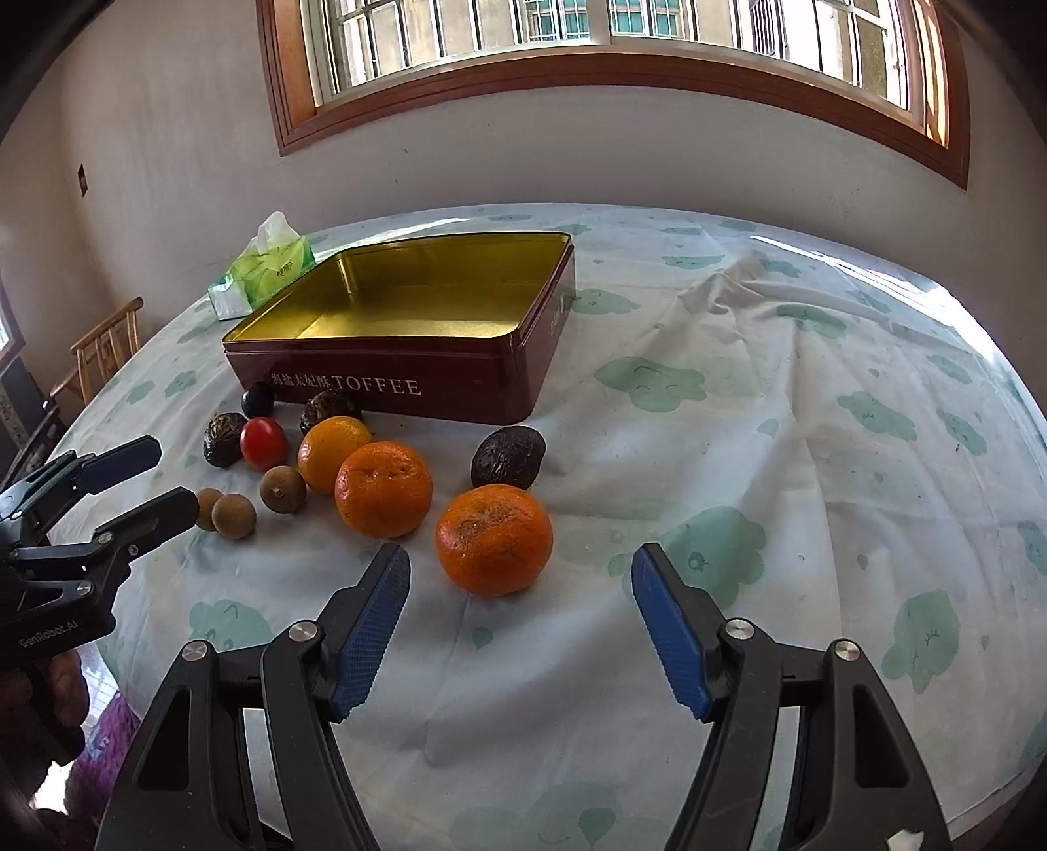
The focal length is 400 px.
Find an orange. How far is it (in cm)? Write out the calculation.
Position in the image: (492, 533)
Edge pixels: (437, 556), (550, 524)
Size in pixels = √((550 − 437)² + (556 − 524)²) = 117 px
Physical size ≈ 4.1 cm
Distance from the camera = focal length × physical size / size in pixels = 400 × 4.1 / 117 = 14.0 cm
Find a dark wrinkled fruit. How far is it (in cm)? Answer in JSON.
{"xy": [510, 456], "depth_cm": 16.2}
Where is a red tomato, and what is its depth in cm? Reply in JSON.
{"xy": [263, 441], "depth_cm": 19.1}
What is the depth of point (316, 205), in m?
0.779
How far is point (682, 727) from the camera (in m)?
0.102
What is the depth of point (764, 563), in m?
0.130
